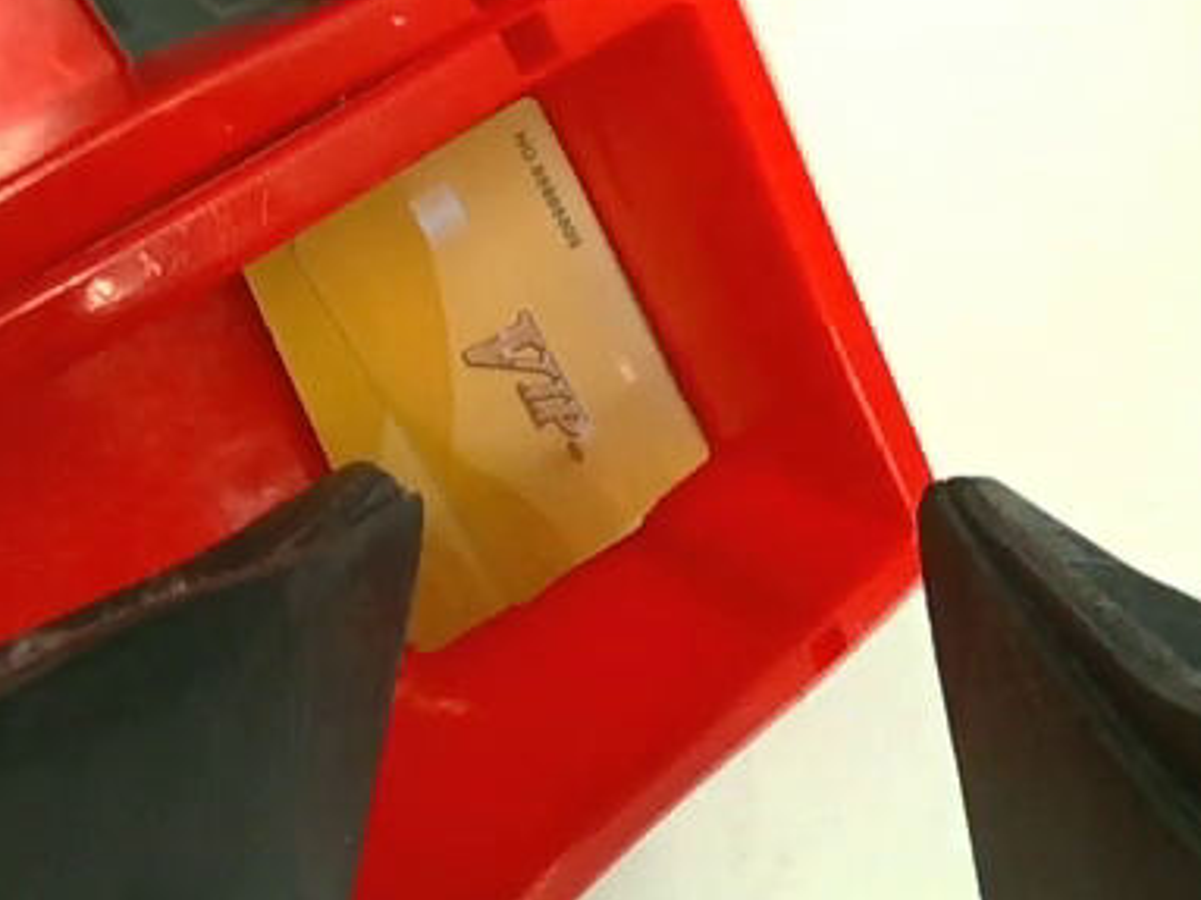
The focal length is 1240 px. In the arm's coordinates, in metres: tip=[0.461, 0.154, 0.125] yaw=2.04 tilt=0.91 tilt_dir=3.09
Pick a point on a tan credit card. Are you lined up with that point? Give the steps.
Tan credit card: at (456, 321)
Where the gripper would land if lowered vertically: (402, 392)
Gap right in the image ≈ 0.011 m
Gap up in the image ≈ 0.012 m
Image right, in the arm's axes = (cos(yaw), sin(yaw)) = (cos(2.04), sin(2.04)) = (-0.452, 0.892)
Image up, in the arm's axes = (-sin(yaw), cos(yaw)) = (-0.892, -0.452)
Move = gap right × image right + gap up × image up = 0.011 × (-0.452, 0.892) + 0.012 × (-0.892, -0.452) = (-0.016, 0.004) m
Target = tip + move = (0.461, 0.154) + (-0.016, 0.004) = (0.445, 0.158) m
Distance to move = √((-0.016)² + 0.004²) = 0.016 m
Lined up (within 0.02 m)? 0.016 < 0.02, so yes
